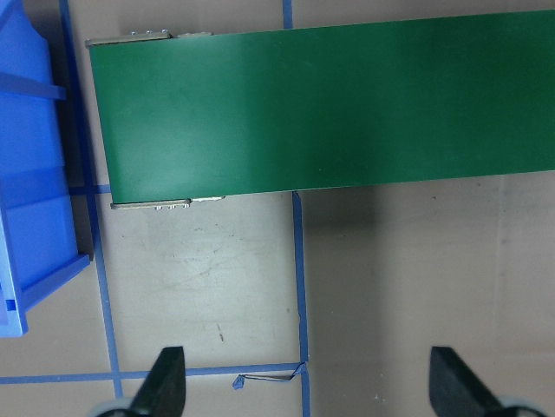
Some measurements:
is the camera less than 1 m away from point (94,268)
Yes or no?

yes

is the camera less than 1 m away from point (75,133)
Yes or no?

yes

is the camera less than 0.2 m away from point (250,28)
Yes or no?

no

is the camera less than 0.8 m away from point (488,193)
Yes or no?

yes

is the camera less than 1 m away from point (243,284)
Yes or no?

yes

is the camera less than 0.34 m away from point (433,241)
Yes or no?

no

